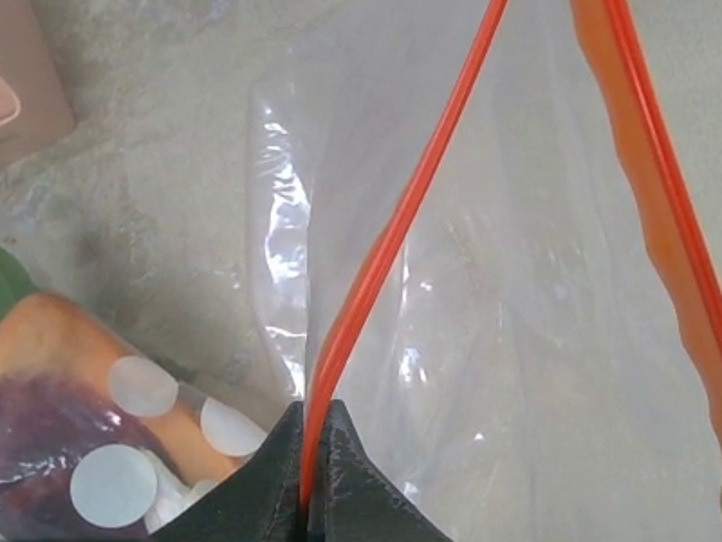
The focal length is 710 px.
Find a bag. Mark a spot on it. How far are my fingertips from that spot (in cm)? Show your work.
Where the fingertips would meet: at (316, 415), depth: about 14.8 cm
Bag: at (509, 308), depth: about 31.2 cm
Ahead = object depth - fingertip depth = 31.2 - 14.8 = 16.4 cm
Right of the fingertips: about 7.6 cm
Down from the fingertips: about -2.0 cm
Total distance = sqrt(ahead^2 + right^2 + down^2) = sqrt(16.4^2 + 7.6^2 + (-2.0)^2) = 18.2 cm
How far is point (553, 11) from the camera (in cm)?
30.1
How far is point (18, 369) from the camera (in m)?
0.268
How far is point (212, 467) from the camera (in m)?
0.283
